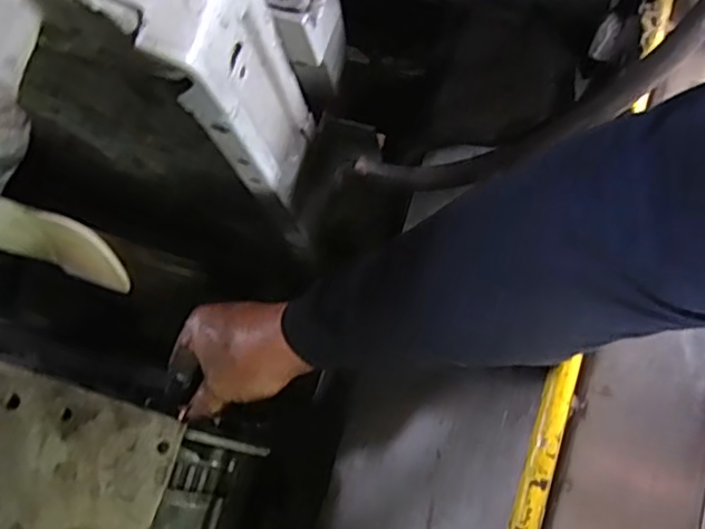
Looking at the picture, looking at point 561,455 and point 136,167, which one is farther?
point 136,167

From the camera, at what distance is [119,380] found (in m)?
0.591

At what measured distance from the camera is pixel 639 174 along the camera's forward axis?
0.260m

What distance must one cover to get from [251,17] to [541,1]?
18.2 cm

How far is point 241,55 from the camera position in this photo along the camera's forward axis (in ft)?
1.369

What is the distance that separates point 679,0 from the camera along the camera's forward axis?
0.412 m

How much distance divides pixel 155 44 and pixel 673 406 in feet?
1.114

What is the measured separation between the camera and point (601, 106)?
0.388 metres

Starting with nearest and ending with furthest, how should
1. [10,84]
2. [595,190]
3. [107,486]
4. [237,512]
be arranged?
[595,190]
[10,84]
[107,486]
[237,512]

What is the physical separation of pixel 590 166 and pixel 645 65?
14.0 cm

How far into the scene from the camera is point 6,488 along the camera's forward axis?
0.514 metres

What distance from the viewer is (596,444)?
363mm

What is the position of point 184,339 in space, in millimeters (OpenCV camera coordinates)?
(-121, 56, 506)

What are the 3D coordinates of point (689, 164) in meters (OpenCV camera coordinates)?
(0.131, -0.038, 0.243)

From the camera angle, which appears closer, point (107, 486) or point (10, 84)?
point (10, 84)

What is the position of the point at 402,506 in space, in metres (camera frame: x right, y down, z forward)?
(0.038, 0.170, 0.464)

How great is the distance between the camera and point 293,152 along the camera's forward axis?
1.783 feet

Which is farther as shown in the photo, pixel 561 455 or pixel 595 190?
pixel 561 455

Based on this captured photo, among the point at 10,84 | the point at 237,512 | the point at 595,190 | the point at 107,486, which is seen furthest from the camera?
the point at 237,512

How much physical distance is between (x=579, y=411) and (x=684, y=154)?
17.6cm

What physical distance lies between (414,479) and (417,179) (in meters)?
0.210

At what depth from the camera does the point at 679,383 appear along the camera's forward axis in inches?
14.41

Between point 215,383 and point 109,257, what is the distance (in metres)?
0.144
